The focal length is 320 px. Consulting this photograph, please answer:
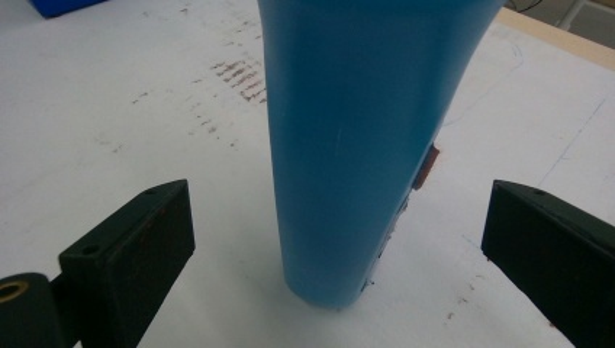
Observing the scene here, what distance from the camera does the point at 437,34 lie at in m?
0.051

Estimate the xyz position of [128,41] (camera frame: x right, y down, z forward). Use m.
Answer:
(-0.178, -0.132, 0.311)

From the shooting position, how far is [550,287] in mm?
73

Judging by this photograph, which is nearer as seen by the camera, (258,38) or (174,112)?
(174,112)

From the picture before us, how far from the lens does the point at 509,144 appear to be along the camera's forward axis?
234 mm

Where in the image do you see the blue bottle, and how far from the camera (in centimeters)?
(356, 145), 6.9 centimeters

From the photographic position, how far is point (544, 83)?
27.9 cm

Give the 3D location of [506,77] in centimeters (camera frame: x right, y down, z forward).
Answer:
(18.1, -8.7, 28.3)

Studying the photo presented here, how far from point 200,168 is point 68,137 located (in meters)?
0.109

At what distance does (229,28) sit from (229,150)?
170 millimetres

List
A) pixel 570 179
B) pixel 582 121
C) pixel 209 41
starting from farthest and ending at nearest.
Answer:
1. pixel 209 41
2. pixel 582 121
3. pixel 570 179

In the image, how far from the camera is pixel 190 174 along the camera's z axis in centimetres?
21.4

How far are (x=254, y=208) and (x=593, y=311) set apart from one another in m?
0.163

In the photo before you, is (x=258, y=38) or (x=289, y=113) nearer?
(x=289, y=113)

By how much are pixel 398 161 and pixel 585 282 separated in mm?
45

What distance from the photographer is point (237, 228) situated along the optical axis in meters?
0.191

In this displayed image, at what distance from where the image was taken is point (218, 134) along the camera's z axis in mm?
236

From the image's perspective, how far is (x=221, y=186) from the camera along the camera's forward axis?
0.209m
